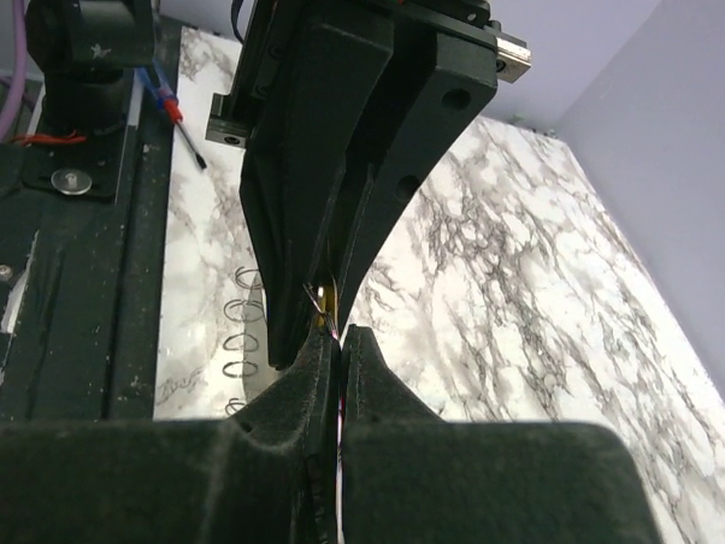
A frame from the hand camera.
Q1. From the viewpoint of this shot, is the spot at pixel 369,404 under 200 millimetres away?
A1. yes

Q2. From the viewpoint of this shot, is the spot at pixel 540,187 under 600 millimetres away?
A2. no

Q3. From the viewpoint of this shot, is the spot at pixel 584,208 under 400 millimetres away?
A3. no

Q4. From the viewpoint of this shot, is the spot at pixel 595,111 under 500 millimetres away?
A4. no

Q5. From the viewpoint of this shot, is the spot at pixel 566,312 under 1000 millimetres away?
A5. yes

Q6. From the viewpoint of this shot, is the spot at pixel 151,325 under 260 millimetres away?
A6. no

